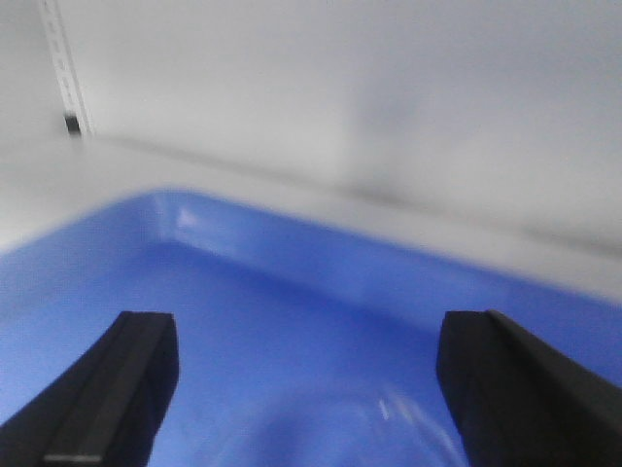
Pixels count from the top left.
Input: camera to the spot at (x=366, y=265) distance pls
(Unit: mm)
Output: Roughly 280 mm from the viewpoint.
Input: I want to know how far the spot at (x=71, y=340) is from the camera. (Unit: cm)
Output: Roughly 25.9 cm from the viewpoint.
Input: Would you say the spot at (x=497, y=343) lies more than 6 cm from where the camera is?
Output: Yes.
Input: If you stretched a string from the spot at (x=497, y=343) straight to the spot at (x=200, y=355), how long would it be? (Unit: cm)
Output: Around 18.6 cm.
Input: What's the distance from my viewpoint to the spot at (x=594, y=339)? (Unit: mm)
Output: The depth is 224 mm.
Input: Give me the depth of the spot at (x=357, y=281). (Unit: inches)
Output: Maybe 11.1 in.
